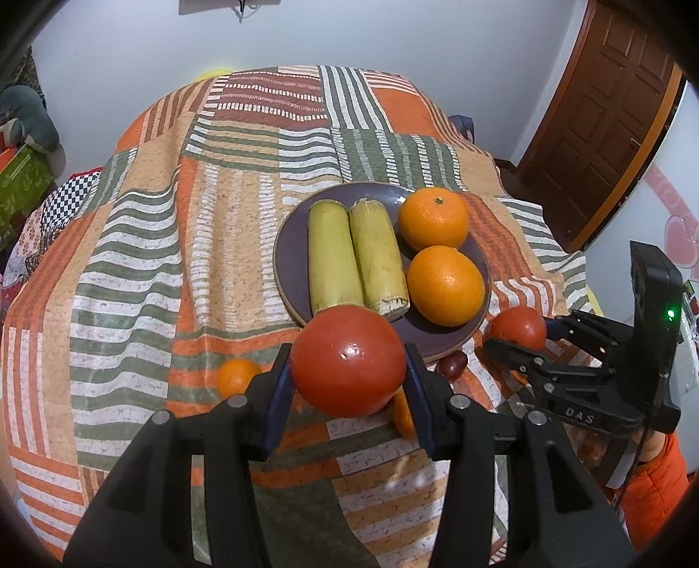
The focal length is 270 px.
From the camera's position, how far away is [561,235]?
1498 mm

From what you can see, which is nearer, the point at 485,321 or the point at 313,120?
the point at 485,321

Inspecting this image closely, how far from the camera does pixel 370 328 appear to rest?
9.8cm

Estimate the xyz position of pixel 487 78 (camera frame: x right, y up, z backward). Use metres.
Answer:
(0.828, 1.227, -1.113)

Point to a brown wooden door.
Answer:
(612, 130)

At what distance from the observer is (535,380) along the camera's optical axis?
0.442ft

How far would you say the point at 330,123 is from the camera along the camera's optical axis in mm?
357

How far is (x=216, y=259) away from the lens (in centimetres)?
20.1

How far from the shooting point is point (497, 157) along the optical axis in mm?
1753

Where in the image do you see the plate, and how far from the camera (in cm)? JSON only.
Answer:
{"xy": [291, 266], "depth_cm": 20.9}

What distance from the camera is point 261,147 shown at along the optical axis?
0.974 feet

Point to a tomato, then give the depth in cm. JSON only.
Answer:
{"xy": [348, 360], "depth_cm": 8.9}

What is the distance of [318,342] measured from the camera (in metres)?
0.093

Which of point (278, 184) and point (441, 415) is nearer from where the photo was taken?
point (441, 415)

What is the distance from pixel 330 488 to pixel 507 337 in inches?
6.37

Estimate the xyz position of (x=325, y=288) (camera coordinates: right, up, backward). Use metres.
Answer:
(-0.016, -0.004, -0.176)

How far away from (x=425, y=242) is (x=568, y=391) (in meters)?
0.162

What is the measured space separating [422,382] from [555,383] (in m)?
0.111

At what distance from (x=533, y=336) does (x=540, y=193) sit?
2.099m

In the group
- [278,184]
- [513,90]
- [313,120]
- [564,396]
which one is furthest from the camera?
[513,90]

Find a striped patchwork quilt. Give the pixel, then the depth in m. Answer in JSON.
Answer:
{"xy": [130, 271], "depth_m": 0.189}
